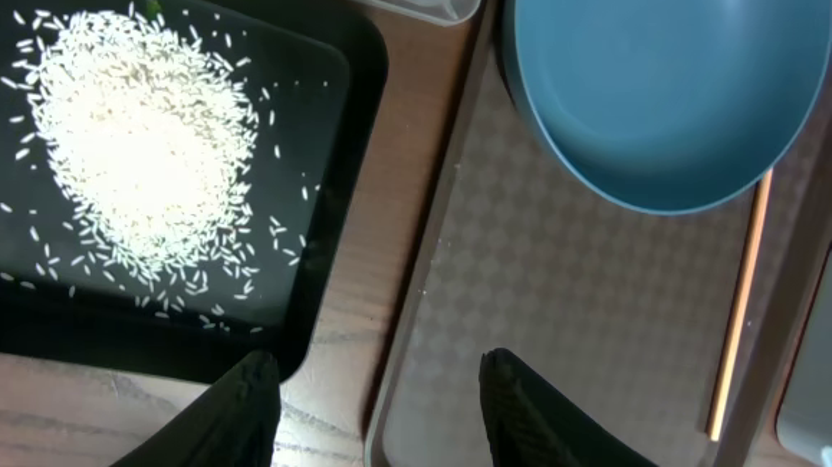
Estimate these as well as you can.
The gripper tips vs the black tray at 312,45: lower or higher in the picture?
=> Lower
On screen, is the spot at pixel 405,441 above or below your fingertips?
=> Below
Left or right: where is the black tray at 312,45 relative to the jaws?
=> Left
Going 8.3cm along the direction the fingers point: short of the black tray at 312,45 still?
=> Yes
